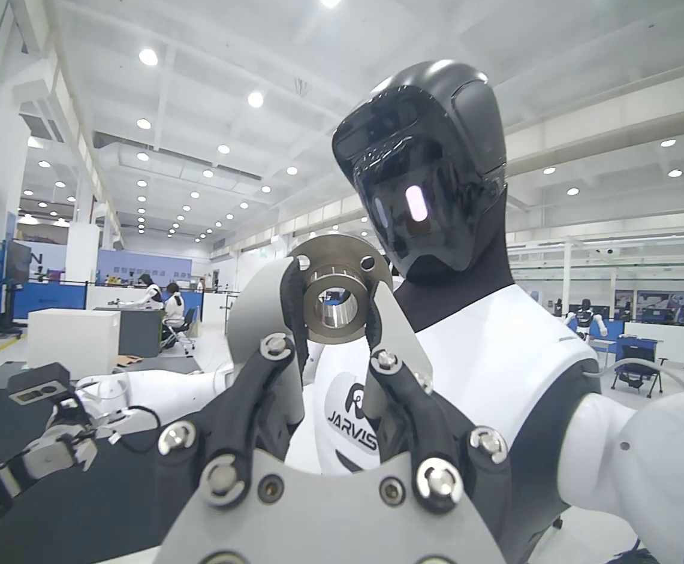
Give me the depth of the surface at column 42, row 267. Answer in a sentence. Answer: The estimated depth of the surface at column 42, row 267 from the camera is 5.59 meters.
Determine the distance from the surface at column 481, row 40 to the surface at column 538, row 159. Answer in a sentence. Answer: From the surface at column 481, row 40 to the surface at column 538, row 159 it is 2.62 meters.
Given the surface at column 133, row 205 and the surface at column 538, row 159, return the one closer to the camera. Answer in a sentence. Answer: Comparing the surface at column 133, row 205 and the surface at column 538, row 159, the smaller distance from the camera belongs to the surface at column 538, row 159.
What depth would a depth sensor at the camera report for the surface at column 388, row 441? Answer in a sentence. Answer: The distance from the camera to the surface at column 388, row 441 is 0.08 meters.
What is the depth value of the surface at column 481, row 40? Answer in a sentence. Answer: From where the picture was taken, the surface at column 481, row 40 is about 4.52 meters away.
